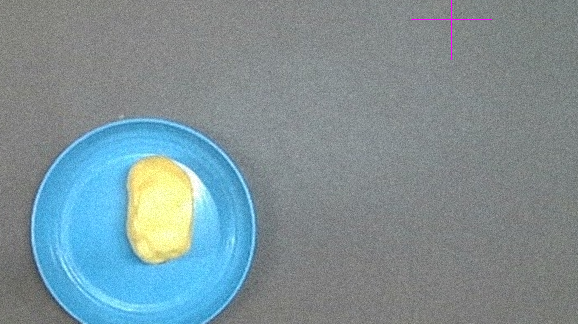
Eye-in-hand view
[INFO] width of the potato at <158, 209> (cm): 5.6
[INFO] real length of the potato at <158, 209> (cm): 9.3
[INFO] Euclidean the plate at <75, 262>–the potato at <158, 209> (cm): 9.6
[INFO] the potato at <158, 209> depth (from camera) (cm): 54.3
